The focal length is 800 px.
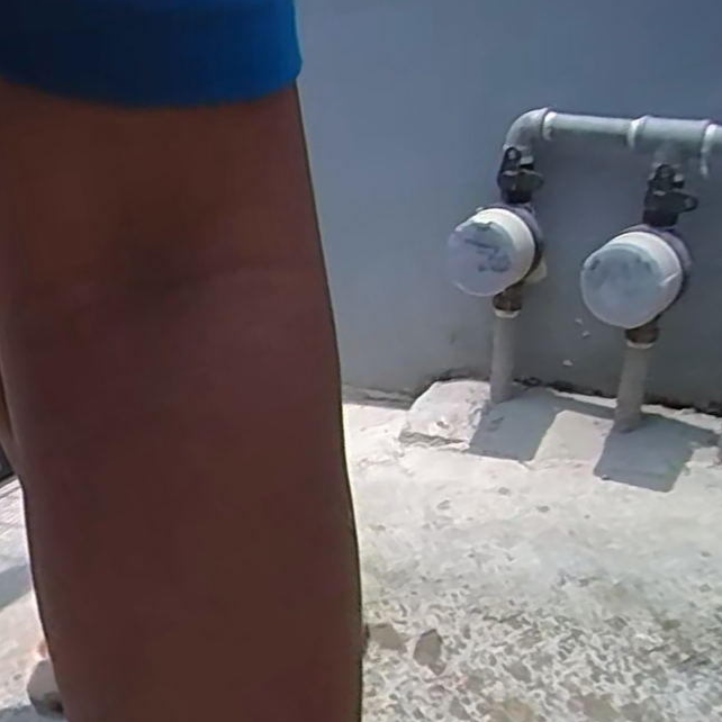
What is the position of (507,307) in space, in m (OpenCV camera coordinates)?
(0.178, -0.065, 0.974)

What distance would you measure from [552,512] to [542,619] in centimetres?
15.4

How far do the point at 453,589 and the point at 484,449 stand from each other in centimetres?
28.7

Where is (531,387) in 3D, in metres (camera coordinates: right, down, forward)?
(0.221, 0.034, 1.043)

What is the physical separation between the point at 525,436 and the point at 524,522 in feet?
0.59

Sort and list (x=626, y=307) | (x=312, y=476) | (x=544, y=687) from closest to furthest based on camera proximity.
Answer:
(x=312, y=476) < (x=544, y=687) < (x=626, y=307)

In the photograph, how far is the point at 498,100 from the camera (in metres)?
1.04

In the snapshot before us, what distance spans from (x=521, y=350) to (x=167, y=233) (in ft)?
3.20

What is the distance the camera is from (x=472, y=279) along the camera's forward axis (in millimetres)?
910

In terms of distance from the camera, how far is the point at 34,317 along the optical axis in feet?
0.65

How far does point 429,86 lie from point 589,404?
1.780 feet

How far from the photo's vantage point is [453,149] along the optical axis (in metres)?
1.08

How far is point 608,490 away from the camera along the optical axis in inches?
33.76

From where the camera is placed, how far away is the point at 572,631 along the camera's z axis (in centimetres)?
69.4

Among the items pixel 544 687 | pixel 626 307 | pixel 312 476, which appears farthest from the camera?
pixel 626 307

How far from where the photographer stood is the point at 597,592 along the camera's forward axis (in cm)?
71.9

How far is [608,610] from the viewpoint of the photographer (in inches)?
27.59

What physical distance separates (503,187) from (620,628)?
0.50m

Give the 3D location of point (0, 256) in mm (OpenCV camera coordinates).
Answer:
(-89, -26, 199)

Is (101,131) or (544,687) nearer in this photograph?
(101,131)

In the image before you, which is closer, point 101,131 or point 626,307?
point 101,131

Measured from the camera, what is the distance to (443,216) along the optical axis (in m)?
1.07
